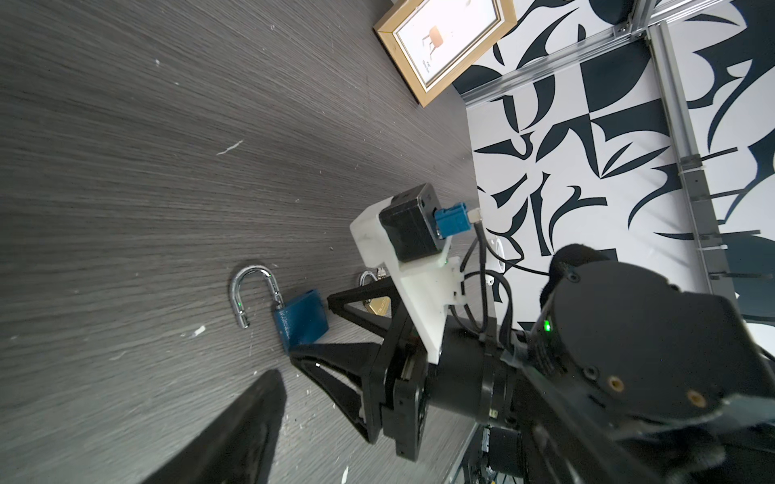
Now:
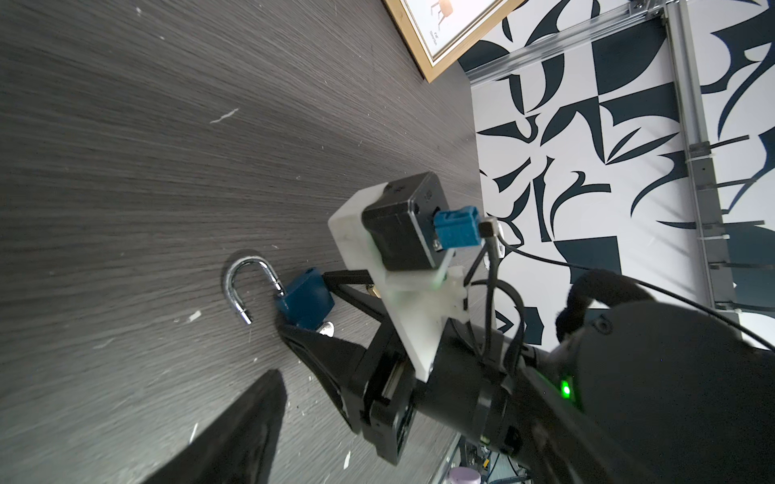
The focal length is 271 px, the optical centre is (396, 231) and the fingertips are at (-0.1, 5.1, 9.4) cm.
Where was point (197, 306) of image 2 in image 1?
[202, 321]
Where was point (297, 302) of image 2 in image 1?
[295, 320]
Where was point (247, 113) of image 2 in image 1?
[250, 144]
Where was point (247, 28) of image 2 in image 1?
[251, 69]
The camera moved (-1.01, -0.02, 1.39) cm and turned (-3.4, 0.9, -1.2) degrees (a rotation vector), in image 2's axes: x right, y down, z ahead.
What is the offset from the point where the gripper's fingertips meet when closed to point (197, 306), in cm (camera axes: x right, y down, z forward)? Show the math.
In image 1: (202, 321)
Lens distortion: small
Corrected for the turn = (202, 321) rotated by (3.4, -0.9, 1.2) degrees = (197, 300)
Parallax in y = 300 − 306 = -6 px, too small to triangulate
Estimated depth ≈ 15.2 cm
Right of the camera ≈ -11.3 cm
Down from the camera ≈ 4.0 cm
From the fingertips = (right, down, depth) − fingertips = (-11.3, 4.0, 15.2) − (-0.1, 5.1, 9.4) = (-11.2, -1.1, 5.8) cm
Between the fingers? no
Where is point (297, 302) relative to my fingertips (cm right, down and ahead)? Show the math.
In image 1: (295, 320)
Lens distortion: small
Corrected for the turn = (295, 320) rotated by (3.4, -0.9, 1.2) degrees = (290, 301)
Parallax in x = 290 − 297 = -7 px, too small to triangulate
Estimated depth ≈ 19.4 cm
Right of the camera ≈ -7.1 cm
Down from the camera ≈ 4.7 cm
From the fingertips = (right, down, depth) − fingertips = (-7.1, 4.7, 19.4) − (-0.1, 5.1, 9.4) = (-7.0, -0.4, 10.0) cm
Between the fingers? no
